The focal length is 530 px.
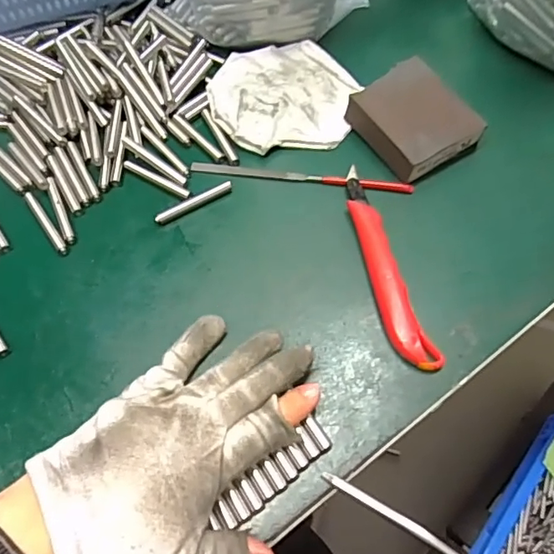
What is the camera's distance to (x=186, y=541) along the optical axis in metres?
0.24

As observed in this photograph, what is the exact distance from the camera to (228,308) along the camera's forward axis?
0.34 m

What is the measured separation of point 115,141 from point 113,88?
4.6 cm

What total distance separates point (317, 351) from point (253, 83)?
21.8 cm

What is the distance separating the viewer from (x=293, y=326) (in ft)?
1.09

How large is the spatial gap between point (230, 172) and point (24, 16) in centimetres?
22.5

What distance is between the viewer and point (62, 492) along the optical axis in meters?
0.24

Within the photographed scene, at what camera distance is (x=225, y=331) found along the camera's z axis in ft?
1.07

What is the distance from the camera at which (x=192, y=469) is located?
0.26 metres

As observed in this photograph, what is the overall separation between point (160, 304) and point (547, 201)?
28.3cm

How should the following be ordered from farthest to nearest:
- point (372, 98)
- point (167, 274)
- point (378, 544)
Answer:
point (378, 544) → point (372, 98) → point (167, 274)

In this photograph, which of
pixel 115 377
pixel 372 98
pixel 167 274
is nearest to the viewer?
pixel 115 377

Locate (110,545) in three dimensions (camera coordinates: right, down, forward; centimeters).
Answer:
(-7.3, 11.7, 23.1)

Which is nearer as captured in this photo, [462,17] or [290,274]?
[290,274]

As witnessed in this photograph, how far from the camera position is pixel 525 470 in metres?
0.84

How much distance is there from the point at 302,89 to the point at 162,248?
0.17 m

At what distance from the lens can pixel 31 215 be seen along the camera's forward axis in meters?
0.37

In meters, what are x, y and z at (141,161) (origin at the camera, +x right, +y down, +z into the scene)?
(-0.101, -0.086, 0.390)

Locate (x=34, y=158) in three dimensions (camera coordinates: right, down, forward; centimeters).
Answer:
(-18.0, -8.8, 39.2)

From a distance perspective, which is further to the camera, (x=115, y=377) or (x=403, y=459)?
(x=403, y=459)

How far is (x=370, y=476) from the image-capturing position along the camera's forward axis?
98.1 cm

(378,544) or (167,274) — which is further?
(378,544)

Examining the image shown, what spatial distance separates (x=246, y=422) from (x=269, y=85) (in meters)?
0.26
